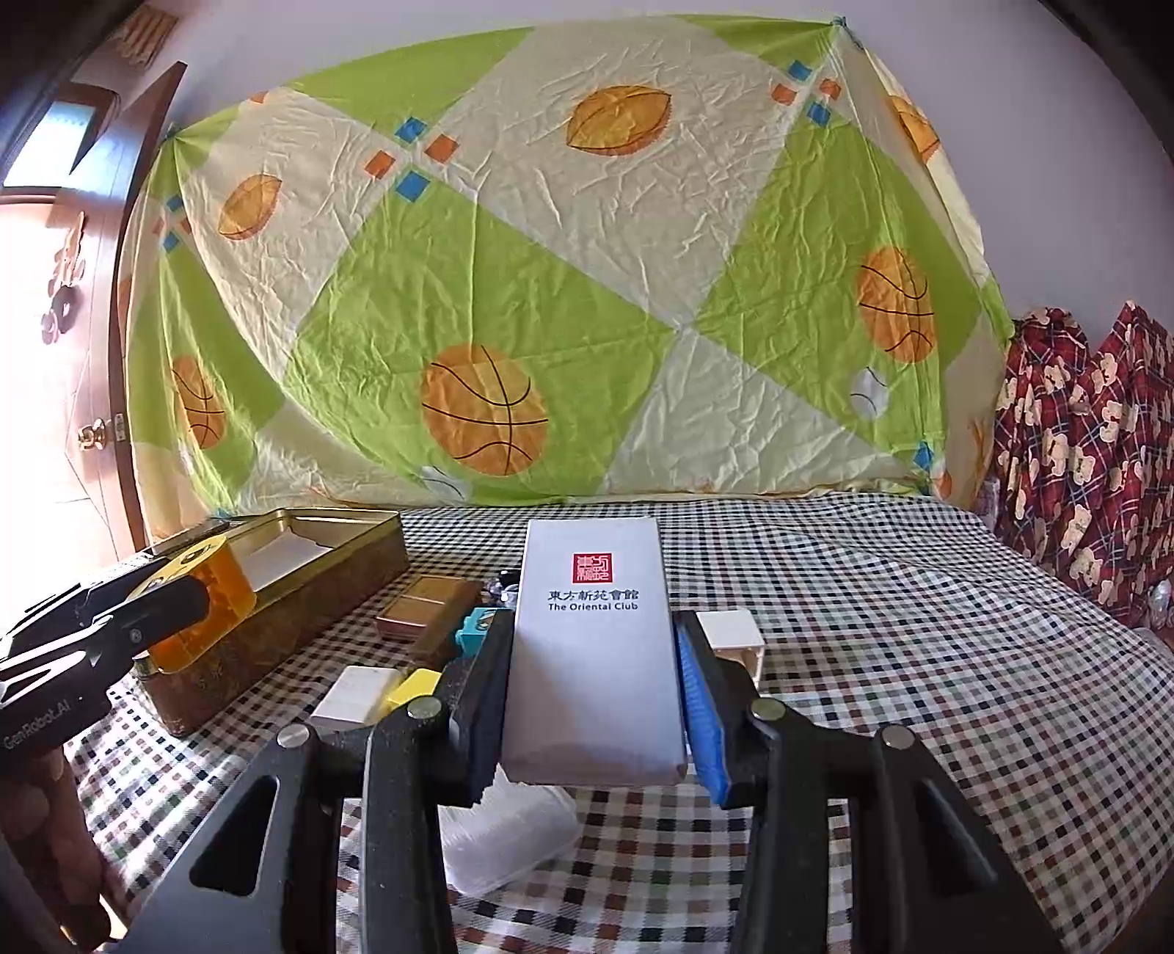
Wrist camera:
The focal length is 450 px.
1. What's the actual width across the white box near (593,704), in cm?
3.9
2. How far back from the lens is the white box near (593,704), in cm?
9.4
